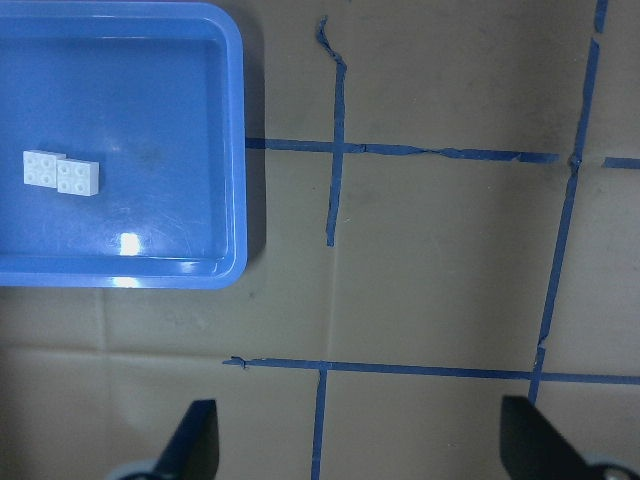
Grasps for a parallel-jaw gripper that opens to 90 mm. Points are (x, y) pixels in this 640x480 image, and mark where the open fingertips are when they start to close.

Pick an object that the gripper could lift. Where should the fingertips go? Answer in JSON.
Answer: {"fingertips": [[65, 142], [65, 200]]}

